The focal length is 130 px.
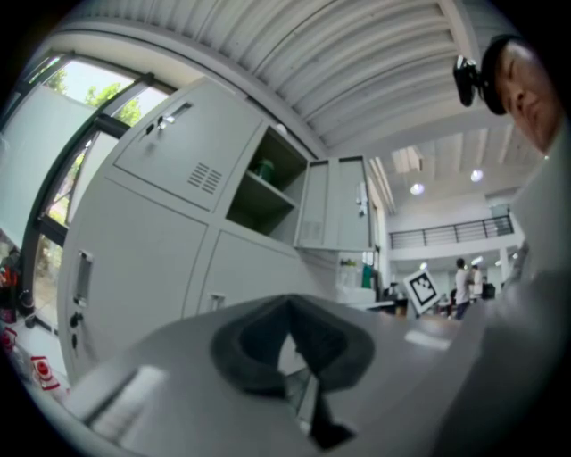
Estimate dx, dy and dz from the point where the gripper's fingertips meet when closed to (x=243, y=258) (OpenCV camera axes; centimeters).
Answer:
(-11.9, 2.1, 21.9)

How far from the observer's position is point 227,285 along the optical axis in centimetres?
29.0

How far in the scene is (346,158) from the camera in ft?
1.70

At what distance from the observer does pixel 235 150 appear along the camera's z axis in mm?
346

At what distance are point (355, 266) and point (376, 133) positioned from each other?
4.636 ft

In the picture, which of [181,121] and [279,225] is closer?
[181,121]

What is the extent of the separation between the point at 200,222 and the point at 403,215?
8.02 m

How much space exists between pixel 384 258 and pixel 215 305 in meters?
6.11

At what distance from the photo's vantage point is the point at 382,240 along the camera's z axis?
16.415 feet

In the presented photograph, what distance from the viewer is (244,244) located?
33.6 centimetres

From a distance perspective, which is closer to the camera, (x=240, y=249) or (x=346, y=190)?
(x=240, y=249)

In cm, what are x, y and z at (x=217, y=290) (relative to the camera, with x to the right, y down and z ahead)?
(-15.9, 14.0, 27.3)

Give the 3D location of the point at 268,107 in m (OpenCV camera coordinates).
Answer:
(-0.186, -1.210, 1.058)

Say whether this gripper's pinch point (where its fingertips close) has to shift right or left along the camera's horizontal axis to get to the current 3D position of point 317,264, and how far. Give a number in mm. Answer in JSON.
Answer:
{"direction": "right", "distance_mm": 116}

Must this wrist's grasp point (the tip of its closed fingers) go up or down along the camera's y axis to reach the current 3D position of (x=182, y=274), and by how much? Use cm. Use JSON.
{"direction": "down", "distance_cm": 4.0}

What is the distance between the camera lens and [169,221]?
0.22 meters

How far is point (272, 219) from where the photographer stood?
0.68 metres

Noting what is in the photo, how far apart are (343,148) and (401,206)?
6.67 meters

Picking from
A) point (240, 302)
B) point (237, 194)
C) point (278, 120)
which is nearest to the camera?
point (240, 302)

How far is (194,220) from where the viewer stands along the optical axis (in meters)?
0.26

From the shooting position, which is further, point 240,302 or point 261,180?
point 261,180

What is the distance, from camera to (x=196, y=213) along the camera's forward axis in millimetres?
265

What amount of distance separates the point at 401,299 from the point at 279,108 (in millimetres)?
1603

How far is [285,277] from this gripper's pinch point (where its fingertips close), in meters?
0.32

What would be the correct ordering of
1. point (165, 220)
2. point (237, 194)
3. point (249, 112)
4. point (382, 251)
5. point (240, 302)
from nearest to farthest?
point (165, 220) → point (240, 302) → point (249, 112) → point (237, 194) → point (382, 251)

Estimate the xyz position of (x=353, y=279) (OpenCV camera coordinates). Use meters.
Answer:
(0.383, 0.290, 0.699)

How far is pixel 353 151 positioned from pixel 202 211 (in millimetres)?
1626
